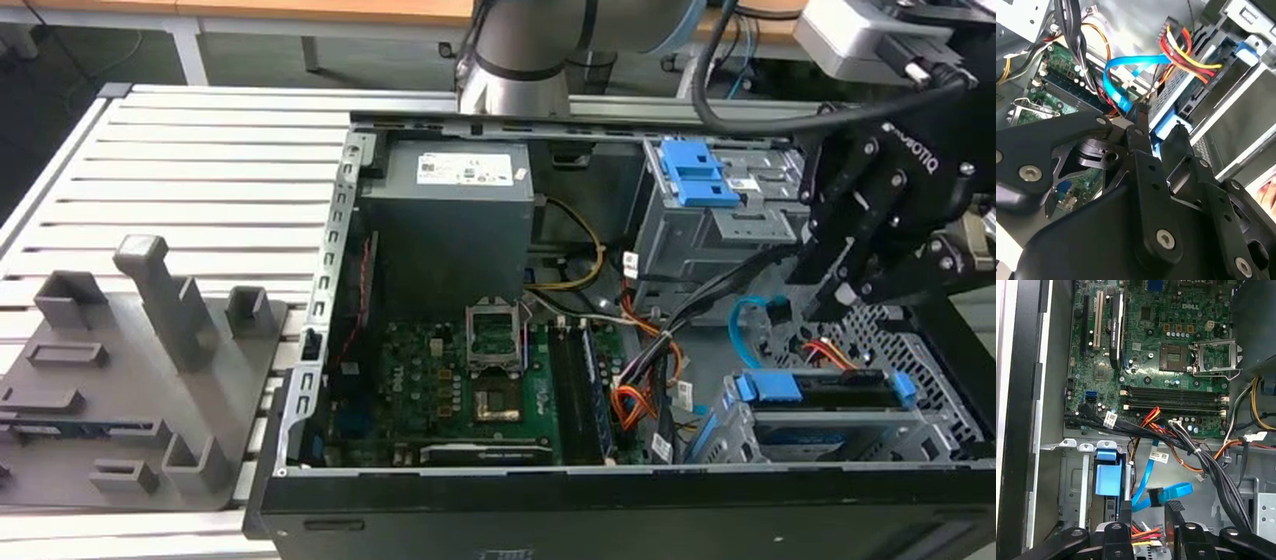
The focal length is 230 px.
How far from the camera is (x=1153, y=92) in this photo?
287mm

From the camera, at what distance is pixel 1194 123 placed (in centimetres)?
20.6

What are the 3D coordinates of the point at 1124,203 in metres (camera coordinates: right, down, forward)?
(-0.004, 0.021, 0.076)

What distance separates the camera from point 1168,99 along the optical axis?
207mm

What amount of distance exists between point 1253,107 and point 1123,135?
20.2cm

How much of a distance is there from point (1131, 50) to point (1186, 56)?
16.4 centimetres

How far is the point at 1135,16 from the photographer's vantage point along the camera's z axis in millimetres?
299

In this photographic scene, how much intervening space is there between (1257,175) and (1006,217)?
0.202m

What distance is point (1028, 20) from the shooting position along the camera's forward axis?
162 millimetres

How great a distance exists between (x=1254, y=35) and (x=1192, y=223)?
0.142 metres

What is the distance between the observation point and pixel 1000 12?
16.1 cm

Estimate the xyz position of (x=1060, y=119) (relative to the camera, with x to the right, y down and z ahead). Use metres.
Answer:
(-0.031, -0.008, 0.096)

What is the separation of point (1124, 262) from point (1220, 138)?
26.0 cm

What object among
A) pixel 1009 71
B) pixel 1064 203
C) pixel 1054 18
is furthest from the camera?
pixel 1064 203

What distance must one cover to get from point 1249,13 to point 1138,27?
0.625 feet

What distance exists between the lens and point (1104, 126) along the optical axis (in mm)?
107

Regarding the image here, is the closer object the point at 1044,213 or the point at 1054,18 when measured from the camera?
the point at 1044,213

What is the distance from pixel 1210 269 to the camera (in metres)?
0.068

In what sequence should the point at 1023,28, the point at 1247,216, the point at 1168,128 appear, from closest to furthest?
the point at 1247,216
the point at 1023,28
the point at 1168,128

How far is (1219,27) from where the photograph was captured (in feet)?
0.628

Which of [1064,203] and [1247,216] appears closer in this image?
[1247,216]

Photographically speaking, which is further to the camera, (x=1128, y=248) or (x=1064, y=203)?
(x=1064, y=203)

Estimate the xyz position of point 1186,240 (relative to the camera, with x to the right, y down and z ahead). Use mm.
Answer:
(16, 32, 74)
